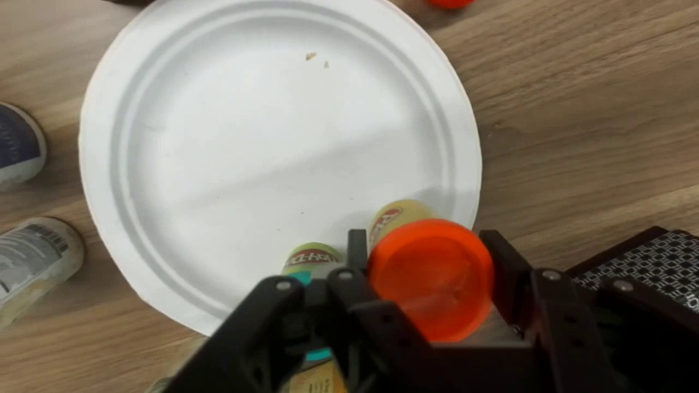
depth order the spot at (581, 296) vs the spot at (241, 292) - farther	The spot at (241, 292)
the spot at (116, 238) distance from lens	22.7 cm
the spot at (112, 218) z distance from camera	22.3 cm
3D dist the spot at (581, 296) to the spot at (116, 238)	22.9 cm
the spot at (294, 67) depth value	21.8 cm
d(the spot at (294, 67), the spot at (241, 292))	14.4 cm
the spot at (667, 135) range from camera	23.8 cm
